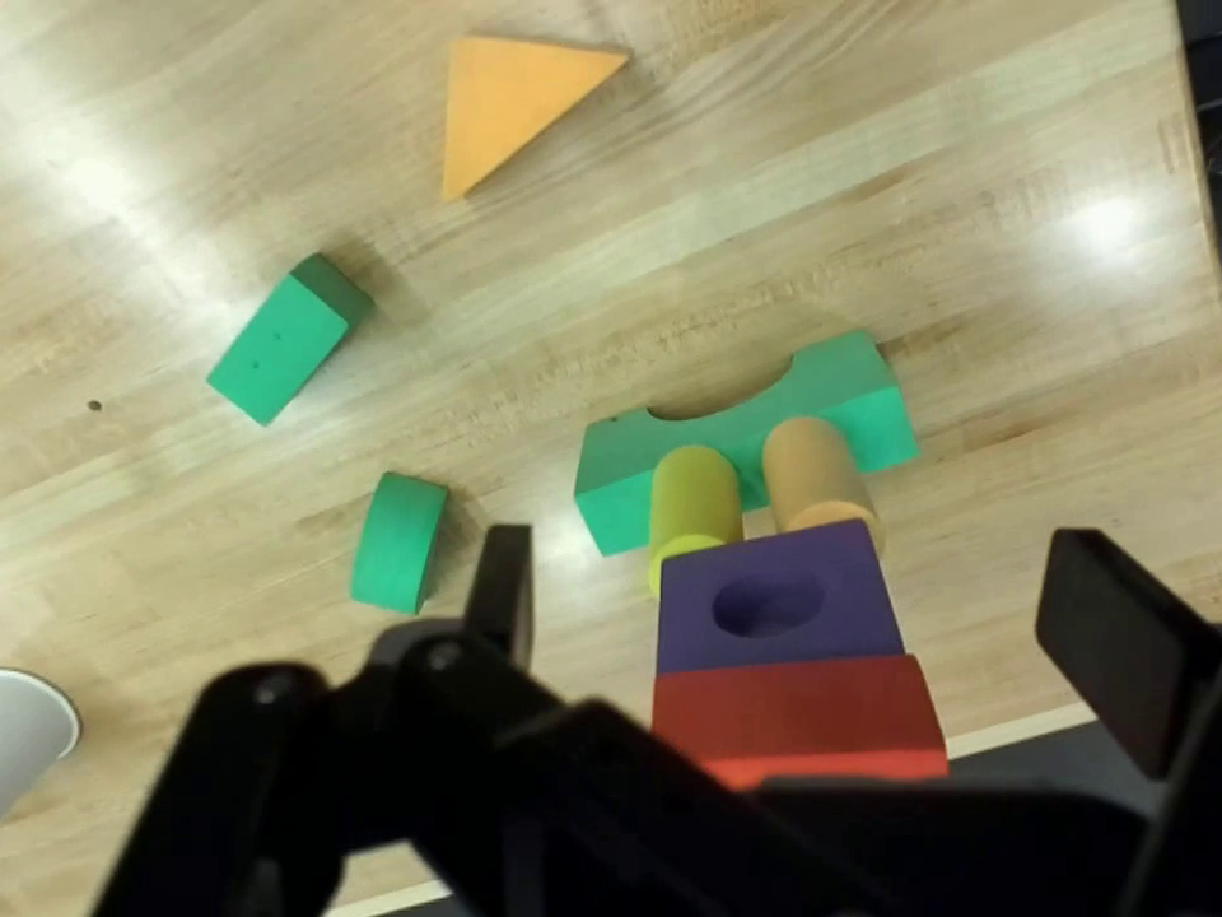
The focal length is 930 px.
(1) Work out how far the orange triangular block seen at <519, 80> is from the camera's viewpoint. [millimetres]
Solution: about 386 mm
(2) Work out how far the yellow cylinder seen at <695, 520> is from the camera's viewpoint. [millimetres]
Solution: about 359 mm
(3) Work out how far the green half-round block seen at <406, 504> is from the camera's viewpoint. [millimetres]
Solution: about 505 mm
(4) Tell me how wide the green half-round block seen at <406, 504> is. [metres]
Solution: about 0.038 m
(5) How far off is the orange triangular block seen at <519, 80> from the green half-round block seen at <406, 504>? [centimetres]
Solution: about 22.9 cm
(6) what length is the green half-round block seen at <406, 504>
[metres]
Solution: about 0.071 m
